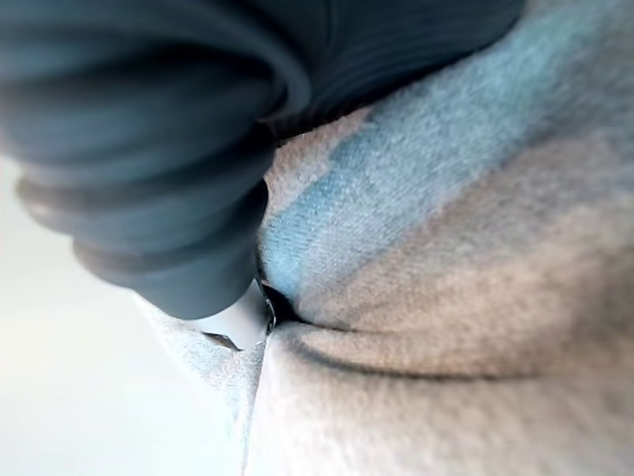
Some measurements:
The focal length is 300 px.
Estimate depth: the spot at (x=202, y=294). 7.5 centimetres
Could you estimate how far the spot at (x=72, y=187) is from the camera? 4.4 centimetres
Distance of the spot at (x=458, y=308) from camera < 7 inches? yes
